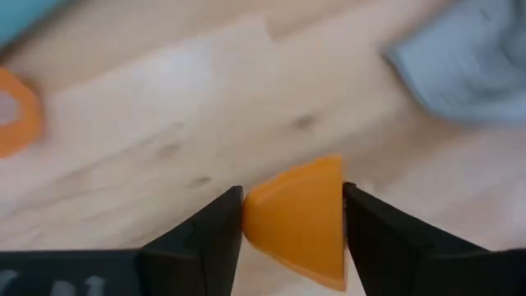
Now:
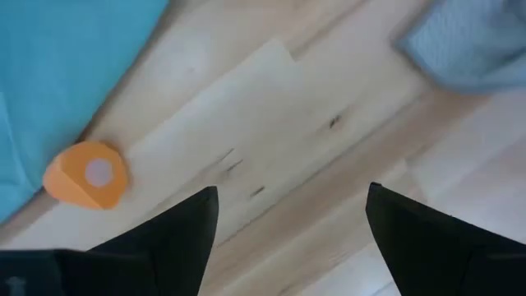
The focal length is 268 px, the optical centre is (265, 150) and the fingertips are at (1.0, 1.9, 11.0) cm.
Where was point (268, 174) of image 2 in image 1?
[217, 163]
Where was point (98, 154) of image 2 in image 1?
[6, 87]
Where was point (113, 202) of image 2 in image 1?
[12, 150]
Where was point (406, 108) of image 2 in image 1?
[383, 125]
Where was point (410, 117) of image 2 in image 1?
[386, 135]
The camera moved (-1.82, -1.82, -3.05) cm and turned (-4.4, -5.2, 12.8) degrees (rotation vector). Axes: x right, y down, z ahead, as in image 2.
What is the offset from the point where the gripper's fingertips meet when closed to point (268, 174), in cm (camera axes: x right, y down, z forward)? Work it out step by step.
In image 1: (217, 163)
Lens distortion: small
With the camera's turn undone = (217, 163) rotated by (4.4, 5.2, -12.8) degrees = (243, 150)
Disparity in x = 243 - 268 = -25 px
Pixels from centre = 243 - 265 = -22 px
Depth = (focal length * move right - pixels from centre * move ahead) / disparity = (268 * (-1.82) - (-22) * (-3.05)) / (-25) = (-487.76 - 67.1) / (-25) = -554.86 / (-25) = 22.2 cm
Right of the camera = (x - centre x) * depth / focal length = (268 - 265) * 22.2 / 268 = 0.2 cm
Down from the camera = (y - centre y) * depth / focal length = (174 - 150) * 22.2 / 268 = 2.0 cm
Offset = (right, down, depth) - fingertips = (0.2, 2.0, 22.2) - (1.0, 1.9, 11.0) = (-0.8, 0.1, 11.2) cm
Between the fingers? no
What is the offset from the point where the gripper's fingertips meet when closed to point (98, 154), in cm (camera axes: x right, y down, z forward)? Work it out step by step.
In image 1: (6, 87)
Lens distortion: small
With the camera's turn undone = (6, 87) rotated by (4.4, 5.2, -12.8) degrees = (38, 124)
Disparity in x = 38 - 98 = -60 px
Pixels from centre = 38 - 265 = -227 px
Depth = (focal length * move right - pixels from centre * move ahead) / disparity = (268 * (-1.82) - (-227) * (-3.05)) / (-60) = (-487.76 - 692.35) / (-60) = -1180.11 / (-60) = 19.7 cm
Right of the camera = (x - centre x) * depth / focal length = (98 - 265) * 19.7 / 268 = -12.3 cm
Down from the camera = (y - centre y) * depth / focal length = (154 - 150) * 19.7 / 268 = 0.3 cm
Offset = (right, down, depth) - fingertips = (-12.3, 0.3, 19.7) - (1.0, 1.9, 11.0) = (-13.3, -1.6, 8.7) cm
Between the fingers? no
